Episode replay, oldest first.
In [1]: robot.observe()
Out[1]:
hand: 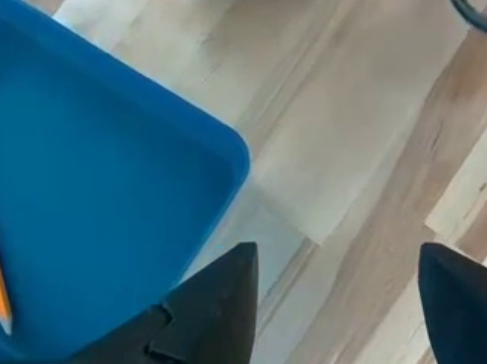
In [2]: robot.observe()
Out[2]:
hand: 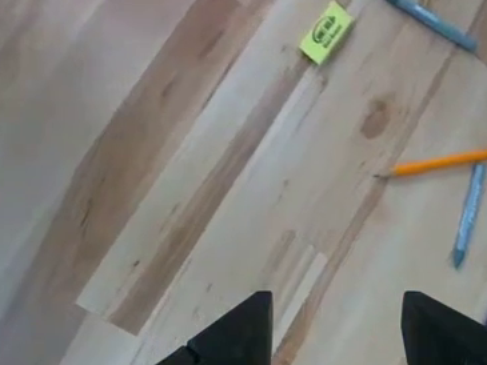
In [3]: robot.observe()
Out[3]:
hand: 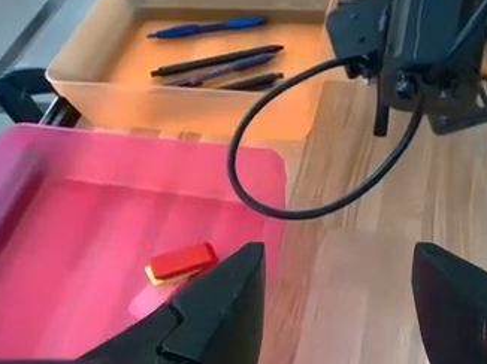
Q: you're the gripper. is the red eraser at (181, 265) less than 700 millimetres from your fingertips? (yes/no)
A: Yes.
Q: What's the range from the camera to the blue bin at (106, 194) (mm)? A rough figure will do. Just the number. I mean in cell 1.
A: 295
